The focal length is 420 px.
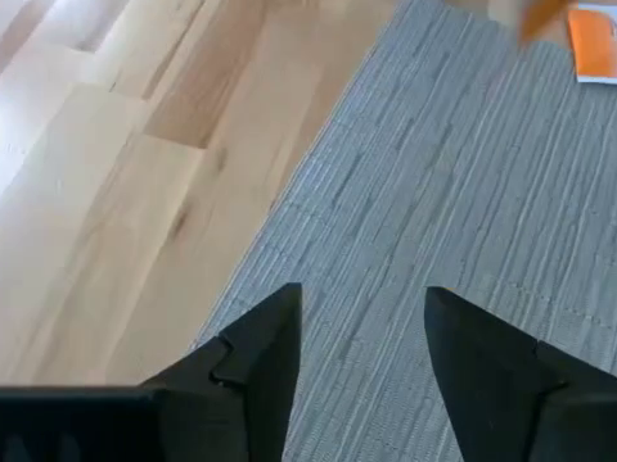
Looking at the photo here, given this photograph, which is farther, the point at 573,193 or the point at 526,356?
the point at 573,193

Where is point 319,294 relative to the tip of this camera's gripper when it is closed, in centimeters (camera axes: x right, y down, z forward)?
(-1.2, 1.0, 8.5)

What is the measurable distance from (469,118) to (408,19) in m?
0.081

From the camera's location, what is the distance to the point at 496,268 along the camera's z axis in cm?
19.5

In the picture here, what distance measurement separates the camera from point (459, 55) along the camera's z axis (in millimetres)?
246

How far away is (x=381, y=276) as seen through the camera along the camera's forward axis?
0.196 m

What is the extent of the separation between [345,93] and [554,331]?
16.5cm

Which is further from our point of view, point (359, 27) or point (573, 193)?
point (359, 27)

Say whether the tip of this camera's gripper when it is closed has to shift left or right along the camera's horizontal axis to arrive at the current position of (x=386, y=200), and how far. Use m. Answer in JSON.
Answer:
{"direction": "right", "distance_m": 0.023}

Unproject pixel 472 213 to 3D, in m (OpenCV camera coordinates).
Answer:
(0.083, -0.009, 0.206)

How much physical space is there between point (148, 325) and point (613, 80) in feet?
0.942

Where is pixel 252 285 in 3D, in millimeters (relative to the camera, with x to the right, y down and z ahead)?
(-26, 26, 197)

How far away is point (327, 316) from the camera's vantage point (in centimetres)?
19.0

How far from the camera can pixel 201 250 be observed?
0.205 m

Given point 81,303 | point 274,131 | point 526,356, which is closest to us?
point 526,356

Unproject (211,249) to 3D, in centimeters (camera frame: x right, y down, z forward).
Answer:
(-4.7, 0.9, 20.5)

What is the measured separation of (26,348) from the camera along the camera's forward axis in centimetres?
19.1

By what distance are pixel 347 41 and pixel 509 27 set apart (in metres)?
0.103

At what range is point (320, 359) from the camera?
7.19 inches

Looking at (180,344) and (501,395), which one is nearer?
(501,395)

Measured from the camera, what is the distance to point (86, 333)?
19.2cm

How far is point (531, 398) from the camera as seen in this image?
0.059m

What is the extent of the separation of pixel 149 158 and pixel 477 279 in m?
0.179

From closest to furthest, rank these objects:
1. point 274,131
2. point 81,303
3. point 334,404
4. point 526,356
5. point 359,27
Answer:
point 526,356, point 334,404, point 81,303, point 274,131, point 359,27

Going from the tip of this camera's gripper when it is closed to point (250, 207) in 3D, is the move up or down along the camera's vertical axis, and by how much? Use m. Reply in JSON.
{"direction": "up", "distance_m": 0.032}

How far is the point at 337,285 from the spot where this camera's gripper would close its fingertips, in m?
0.087

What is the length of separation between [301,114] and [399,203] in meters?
0.075
